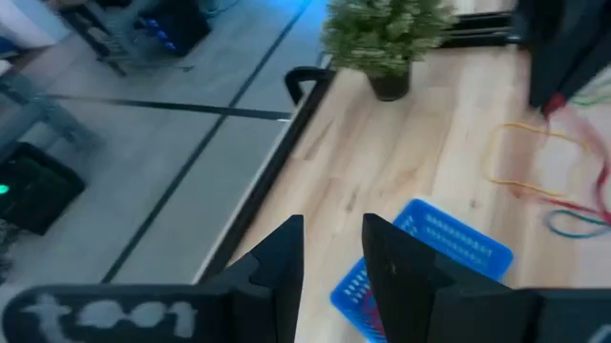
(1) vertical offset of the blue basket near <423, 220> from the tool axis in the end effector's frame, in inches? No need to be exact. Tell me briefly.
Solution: It's 5 inches down.
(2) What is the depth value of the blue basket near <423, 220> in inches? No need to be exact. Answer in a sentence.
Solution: The estimated depth of the blue basket near <423, 220> from the camera is 14 inches.
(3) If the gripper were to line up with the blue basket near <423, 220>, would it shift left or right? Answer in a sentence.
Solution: Horizontally, the blue basket near <423, 220> is offset from the gripper to the right.
